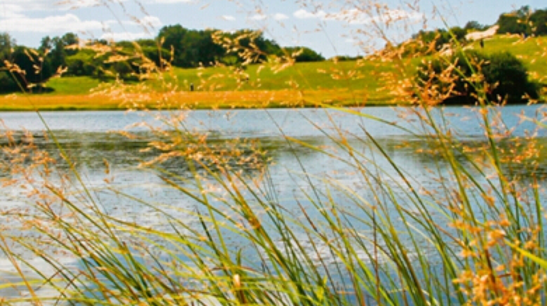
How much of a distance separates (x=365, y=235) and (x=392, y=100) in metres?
3.61

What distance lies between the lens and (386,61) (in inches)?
124

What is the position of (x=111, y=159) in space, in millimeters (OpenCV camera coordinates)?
(-4751, 148, 20428)

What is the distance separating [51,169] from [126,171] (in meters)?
13.5

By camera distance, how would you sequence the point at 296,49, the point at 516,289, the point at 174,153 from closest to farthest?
1. the point at 516,289
2. the point at 174,153
3. the point at 296,49

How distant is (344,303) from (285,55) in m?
1.20

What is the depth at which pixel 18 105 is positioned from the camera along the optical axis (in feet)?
14.6

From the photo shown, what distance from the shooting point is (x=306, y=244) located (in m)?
8.14

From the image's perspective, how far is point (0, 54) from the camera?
3554 mm

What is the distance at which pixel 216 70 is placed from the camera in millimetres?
3913

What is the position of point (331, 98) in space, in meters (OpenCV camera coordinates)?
(0.32, -0.31, 3.91)

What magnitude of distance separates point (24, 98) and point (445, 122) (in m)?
2.35

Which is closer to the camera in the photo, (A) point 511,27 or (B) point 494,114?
(B) point 494,114

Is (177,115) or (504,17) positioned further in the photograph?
(504,17)

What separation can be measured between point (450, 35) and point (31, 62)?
224 centimetres

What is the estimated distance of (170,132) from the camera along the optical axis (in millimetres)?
3397

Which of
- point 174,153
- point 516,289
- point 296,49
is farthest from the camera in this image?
point 296,49

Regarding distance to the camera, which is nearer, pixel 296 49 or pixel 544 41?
pixel 544 41

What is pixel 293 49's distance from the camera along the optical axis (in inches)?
153

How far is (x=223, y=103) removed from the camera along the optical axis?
382 centimetres

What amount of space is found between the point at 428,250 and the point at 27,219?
4.77 metres

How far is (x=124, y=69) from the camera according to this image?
4.05 meters

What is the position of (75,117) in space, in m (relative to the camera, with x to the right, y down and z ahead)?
(-16.57, -3.05, 57.64)
